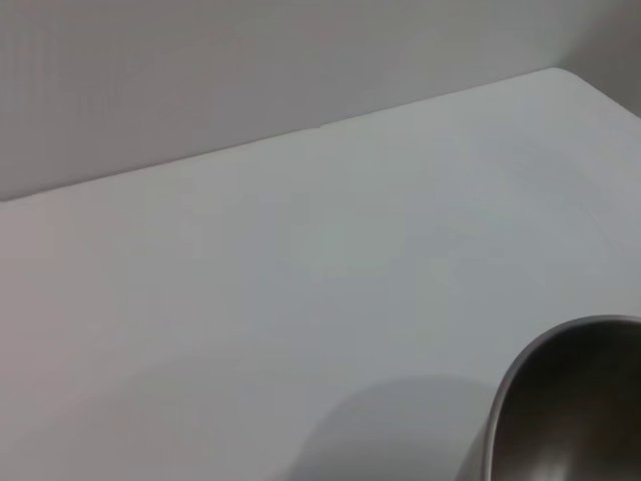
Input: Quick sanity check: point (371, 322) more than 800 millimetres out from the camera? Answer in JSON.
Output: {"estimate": false}
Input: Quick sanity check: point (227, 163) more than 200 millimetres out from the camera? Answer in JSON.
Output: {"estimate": true}
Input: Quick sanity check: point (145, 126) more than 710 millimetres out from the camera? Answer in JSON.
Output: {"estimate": false}
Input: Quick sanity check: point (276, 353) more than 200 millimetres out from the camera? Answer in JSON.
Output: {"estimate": true}
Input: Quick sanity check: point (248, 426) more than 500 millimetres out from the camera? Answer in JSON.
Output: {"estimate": false}
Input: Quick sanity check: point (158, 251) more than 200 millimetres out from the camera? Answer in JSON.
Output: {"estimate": true}
